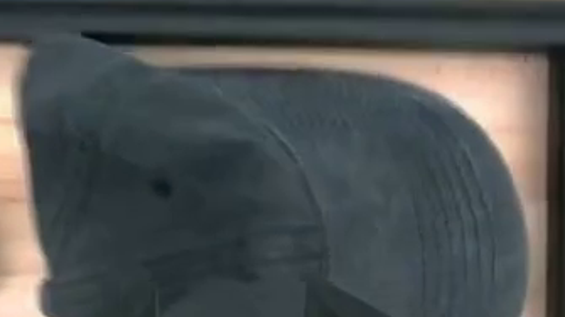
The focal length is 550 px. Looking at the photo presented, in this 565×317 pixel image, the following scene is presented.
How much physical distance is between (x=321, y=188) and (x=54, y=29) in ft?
0.468

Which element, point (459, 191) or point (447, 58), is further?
point (447, 58)

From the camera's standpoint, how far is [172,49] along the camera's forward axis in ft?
0.864

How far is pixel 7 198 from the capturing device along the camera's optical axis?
248mm

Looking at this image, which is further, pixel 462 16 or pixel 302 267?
pixel 462 16

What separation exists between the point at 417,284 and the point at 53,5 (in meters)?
0.202

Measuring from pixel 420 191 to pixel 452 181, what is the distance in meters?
0.013

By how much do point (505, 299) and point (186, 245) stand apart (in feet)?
0.426

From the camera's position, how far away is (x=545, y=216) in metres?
0.277

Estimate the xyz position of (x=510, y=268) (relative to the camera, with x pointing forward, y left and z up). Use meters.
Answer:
(0.234, -0.089, -0.045)

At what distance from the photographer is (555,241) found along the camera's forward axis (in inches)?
10.91

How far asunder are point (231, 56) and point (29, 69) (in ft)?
0.314

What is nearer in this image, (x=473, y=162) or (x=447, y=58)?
(x=473, y=162)

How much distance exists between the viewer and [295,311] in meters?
0.206

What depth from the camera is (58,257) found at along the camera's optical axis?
21.1 cm

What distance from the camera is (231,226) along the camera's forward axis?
213mm

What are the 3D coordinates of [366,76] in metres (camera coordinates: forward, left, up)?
(0.245, -0.034, 0.034)

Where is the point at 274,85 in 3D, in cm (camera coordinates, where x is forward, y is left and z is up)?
(23.8, 0.5, 3.1)

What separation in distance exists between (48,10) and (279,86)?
0.379 feet

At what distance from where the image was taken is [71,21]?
249 millimetres

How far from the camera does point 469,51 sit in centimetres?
28.1
